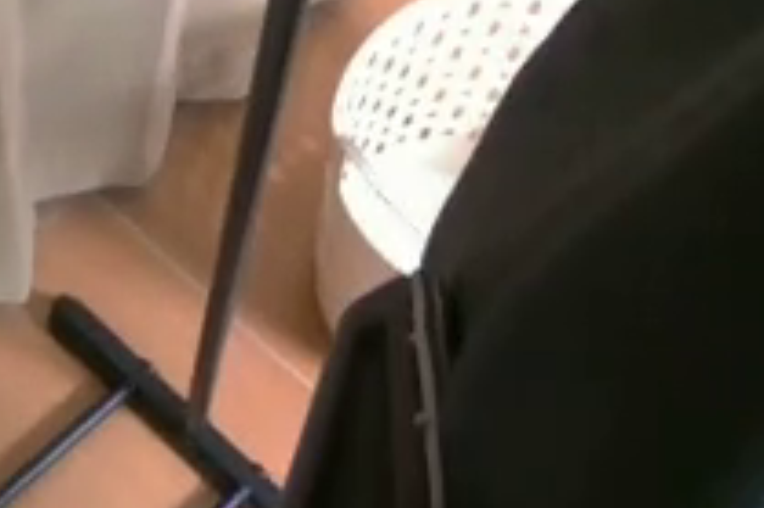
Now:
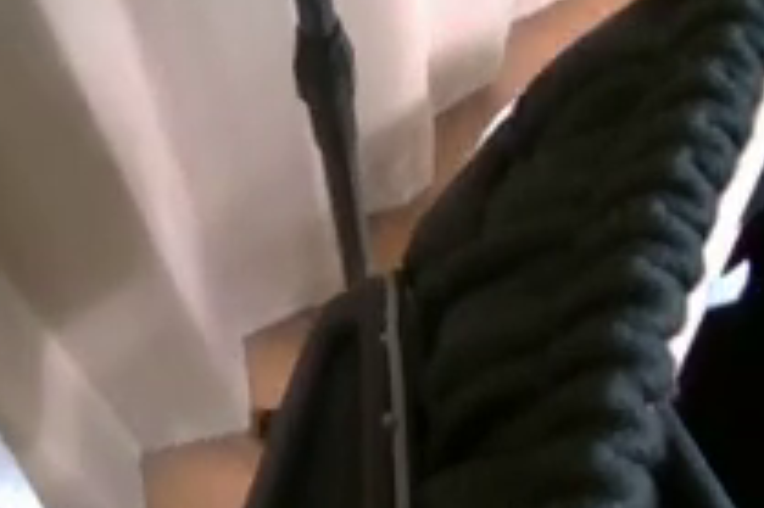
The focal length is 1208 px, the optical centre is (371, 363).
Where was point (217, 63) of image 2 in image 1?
out of view
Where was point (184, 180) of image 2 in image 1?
out of view
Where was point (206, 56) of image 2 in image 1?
out of view
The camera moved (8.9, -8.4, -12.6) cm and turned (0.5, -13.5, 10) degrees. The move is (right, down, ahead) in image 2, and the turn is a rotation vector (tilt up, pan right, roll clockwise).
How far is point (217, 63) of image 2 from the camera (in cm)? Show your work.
Match in image 1: out of view, so can't triangulate
Depth by eye ≈ 103.8 cm
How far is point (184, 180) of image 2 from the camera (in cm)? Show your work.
Match in image 1: out of view, so can't triangulate
Depth by eye ≈ 112.1 cm
